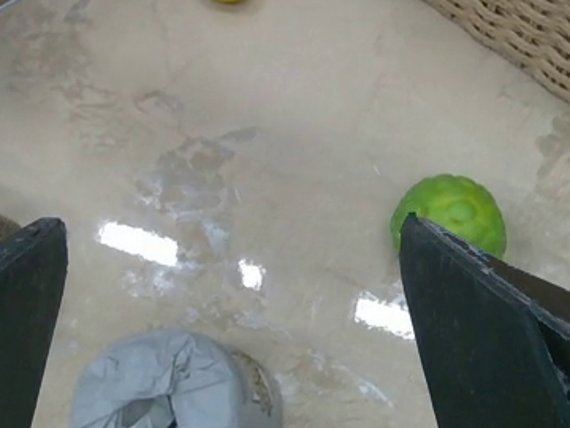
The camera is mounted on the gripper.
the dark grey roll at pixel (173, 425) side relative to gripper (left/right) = left
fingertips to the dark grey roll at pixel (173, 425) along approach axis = 2.7cm
